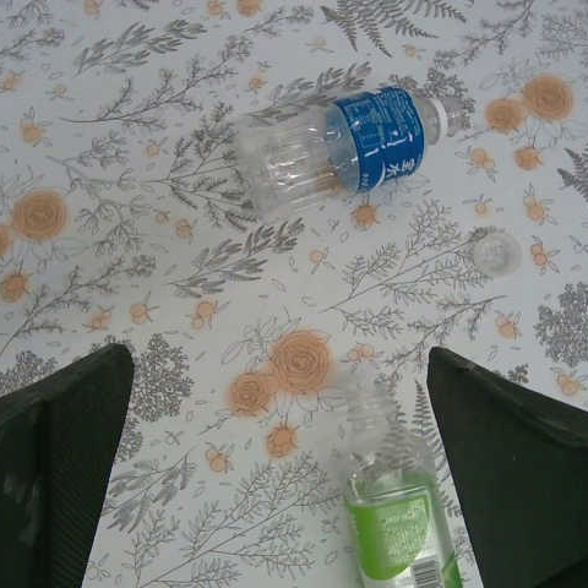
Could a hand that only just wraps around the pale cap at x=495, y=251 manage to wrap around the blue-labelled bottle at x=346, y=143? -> no
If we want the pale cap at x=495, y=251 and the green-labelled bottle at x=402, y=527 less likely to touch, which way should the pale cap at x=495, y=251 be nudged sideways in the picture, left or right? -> right
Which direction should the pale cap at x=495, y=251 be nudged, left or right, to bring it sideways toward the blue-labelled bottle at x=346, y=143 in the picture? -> left
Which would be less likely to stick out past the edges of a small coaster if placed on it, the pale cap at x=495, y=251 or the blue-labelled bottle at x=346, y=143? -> the pale cap
